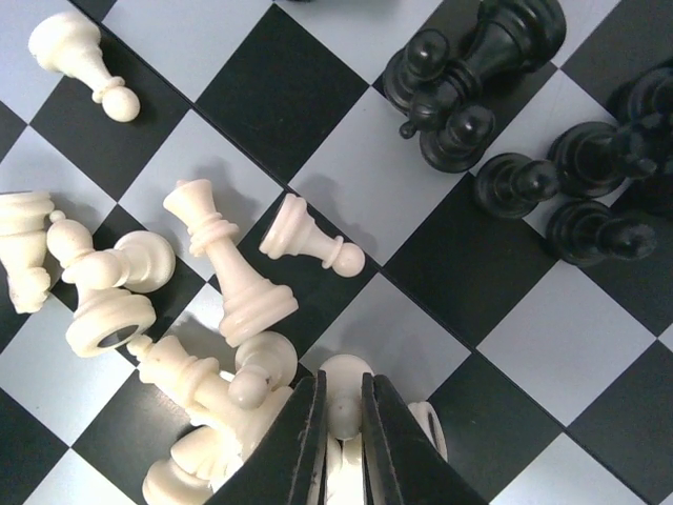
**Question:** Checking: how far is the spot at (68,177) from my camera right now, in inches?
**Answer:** 4.2 in

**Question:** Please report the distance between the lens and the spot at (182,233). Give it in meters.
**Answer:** 0.106 m

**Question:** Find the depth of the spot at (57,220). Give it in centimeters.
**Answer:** 10.3 cm

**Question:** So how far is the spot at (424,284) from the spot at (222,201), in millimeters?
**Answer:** 55 mm

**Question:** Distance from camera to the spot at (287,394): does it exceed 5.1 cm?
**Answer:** yes

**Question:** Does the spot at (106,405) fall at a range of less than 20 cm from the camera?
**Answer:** yes

